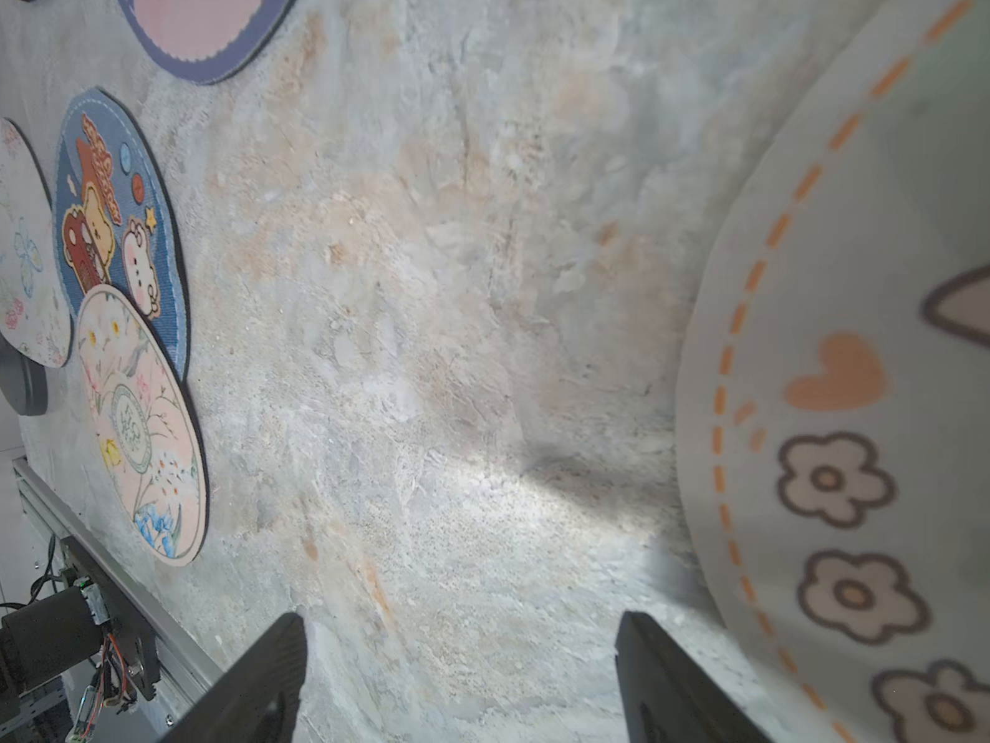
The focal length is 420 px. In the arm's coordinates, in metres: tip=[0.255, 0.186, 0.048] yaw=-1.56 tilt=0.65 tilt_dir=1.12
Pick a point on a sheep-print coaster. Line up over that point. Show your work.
Sheep-print coaster: pixel (879, 364)
Spot straight below the gripper: (536, 546)
Error right in the picture ≈ 0.067 m
Error up in the picture ≈ 0.057 m
Picture right, in the arm's axes = (cos(yaw), sin(yaw)) = (cos(-1.56), sin(-1.56)) = (0.011, -1.000)
Picture up, in the arm's axes = (-sin(yaw), cos(yaw)) = (1.000, 0.011)
Move = error right × picture right + error up × picture up = 0.067 × (0.011, -1.000) + 0.057 × (1.000, 0.011) = (0.058, -0.066) m
New position = tip + move = (0.255, 0.186) + (0.058, -0.066) = (0.313, 0.120) m
Distance to move = √(0.058² + (-0.066)²) = 0.088 m
Lined up already (within 0.02 m)? 0.088 ≥ 0.02, so no
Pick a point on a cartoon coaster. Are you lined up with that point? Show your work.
Cartoon coaster: pixel (148, 442)
Spot straight below the gripper: (536, 546)
Error right in the picture ≈ -0.276 m
Error up in the picture ≈ -0.022 m (measured parallel to the ground, though from here the point appears above the landing spot)
Picture right, in the arm's axes = (cos(yaw), sin(yaw)) = (cos(-1.56), sin(-1.56)) = (0.011, -1.000)
Picture up, in the arm's axes = (-sin(yaw), cos(yaw)) = (1.000, 0.011)
Move = error right × picture right + error up × picture up = -0.276 × (0.011, -1.000) + (-0.022) × (1.000, 0.011) = (-0.025, 0.276) m
New position = tip + move = (0.255, 0.186) + (-0.025, 0.276) = (0.230, 0.462) m
Distance to move = √((-0.025)² + 0.276²) = 0.277 m
Lined up (within 0.02 m)? 0.277 ≥ 0.02, so no
